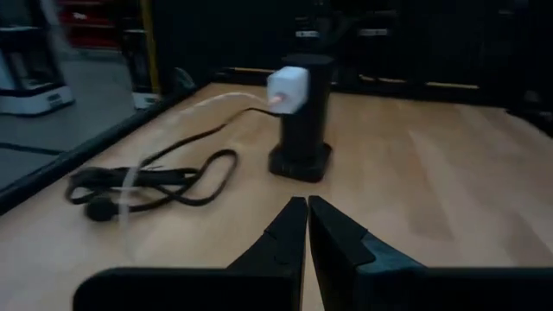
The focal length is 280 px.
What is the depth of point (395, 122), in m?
0.560
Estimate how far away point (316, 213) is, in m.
0.087
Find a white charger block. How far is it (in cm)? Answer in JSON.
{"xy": [289, 80], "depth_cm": 28.3}
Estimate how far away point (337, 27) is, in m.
0.489
